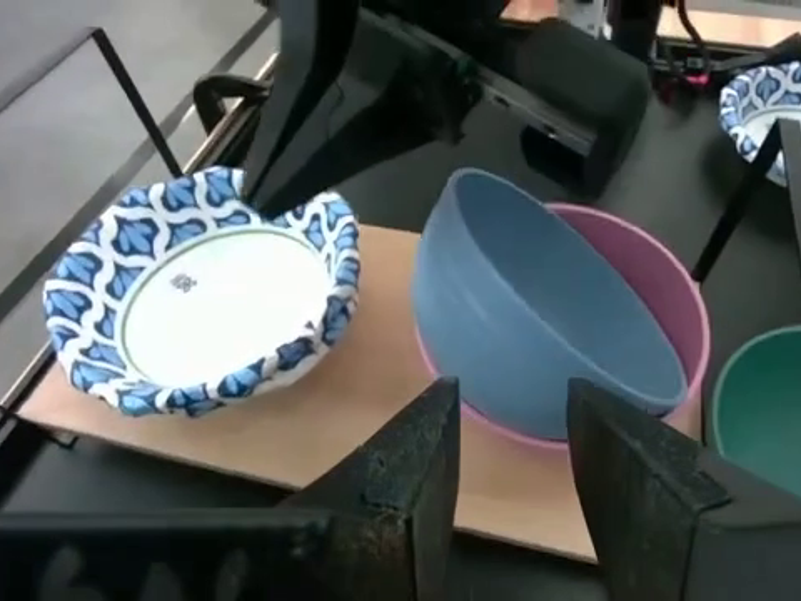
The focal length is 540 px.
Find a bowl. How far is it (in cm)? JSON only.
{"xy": [199, 297], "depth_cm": 36.1}
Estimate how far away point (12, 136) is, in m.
2.001
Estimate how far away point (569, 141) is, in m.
0.160
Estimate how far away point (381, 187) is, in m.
0.493
